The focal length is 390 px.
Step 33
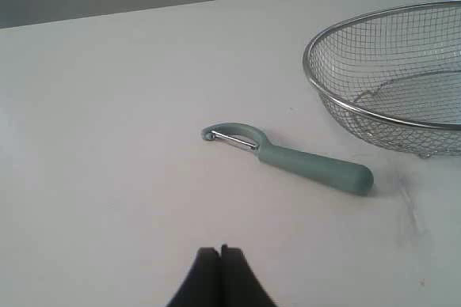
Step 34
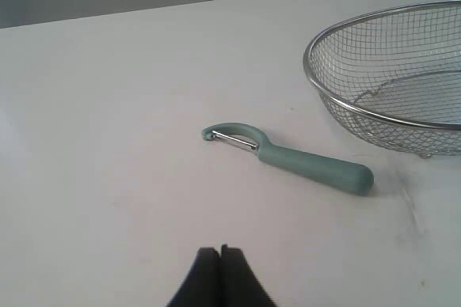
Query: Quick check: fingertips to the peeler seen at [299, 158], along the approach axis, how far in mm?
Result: approx. 206 millimeters
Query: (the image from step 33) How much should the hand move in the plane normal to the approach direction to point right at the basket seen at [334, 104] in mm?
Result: 106 millimeters right, 6 millimeters up
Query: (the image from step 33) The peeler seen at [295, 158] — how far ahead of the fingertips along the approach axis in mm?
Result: approx. 207 millimeters
